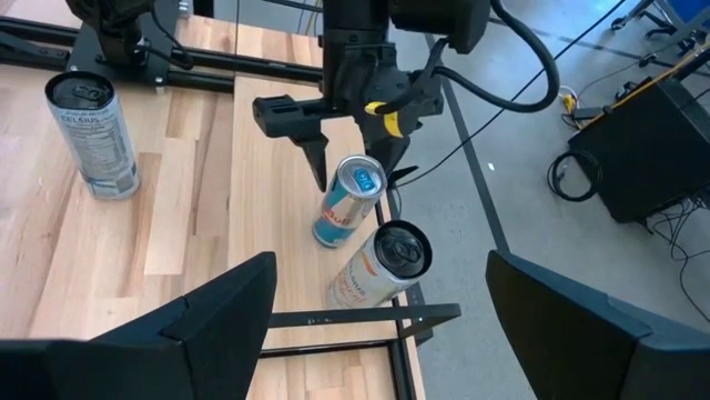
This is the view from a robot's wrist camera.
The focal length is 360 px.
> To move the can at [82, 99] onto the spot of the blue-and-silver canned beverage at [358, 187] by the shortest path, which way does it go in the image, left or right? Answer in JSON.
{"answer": "right"}
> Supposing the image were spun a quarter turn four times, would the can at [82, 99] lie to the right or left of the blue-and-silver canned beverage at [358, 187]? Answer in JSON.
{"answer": "left"}
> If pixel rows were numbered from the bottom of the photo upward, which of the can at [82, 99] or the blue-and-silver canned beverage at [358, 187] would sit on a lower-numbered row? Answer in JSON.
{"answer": "the blue-and-silver canned beverage"}
